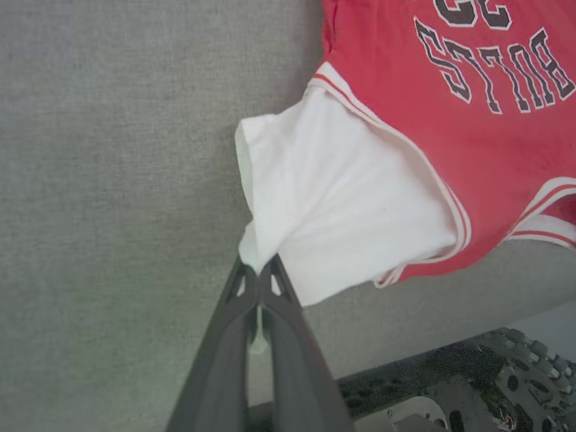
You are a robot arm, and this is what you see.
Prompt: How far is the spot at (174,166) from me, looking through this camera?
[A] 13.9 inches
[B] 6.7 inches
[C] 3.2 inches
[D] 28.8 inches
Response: B

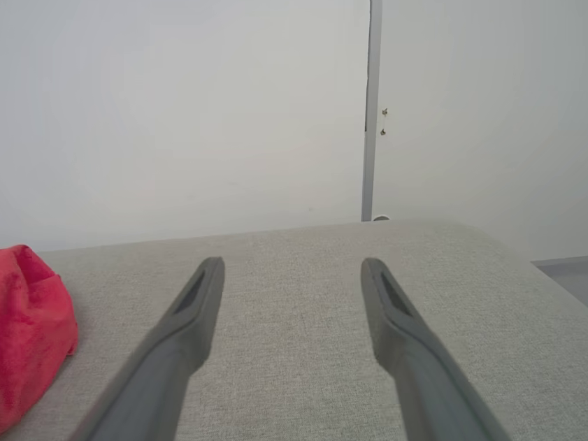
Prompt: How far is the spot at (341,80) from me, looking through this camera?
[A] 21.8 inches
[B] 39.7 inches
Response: A

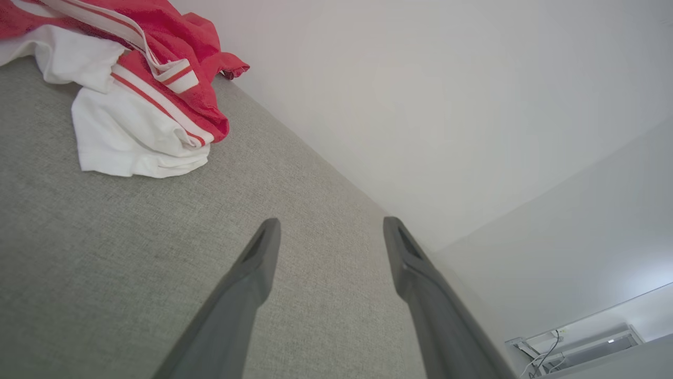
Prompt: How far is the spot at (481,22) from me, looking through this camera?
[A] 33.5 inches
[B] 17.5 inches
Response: B

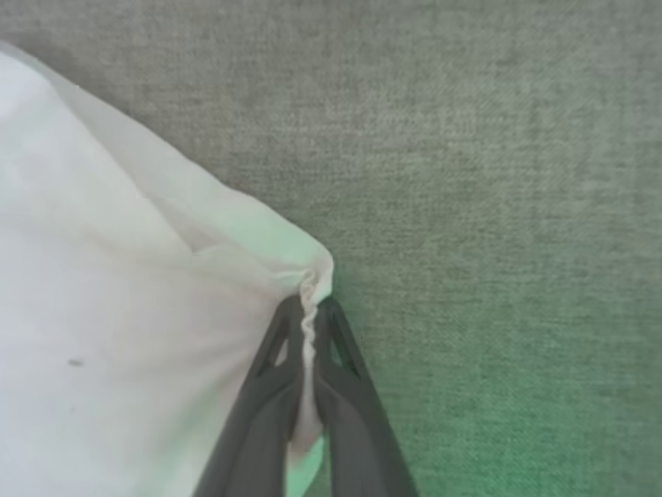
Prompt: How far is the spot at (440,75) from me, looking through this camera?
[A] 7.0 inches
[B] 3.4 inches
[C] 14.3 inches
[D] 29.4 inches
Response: B

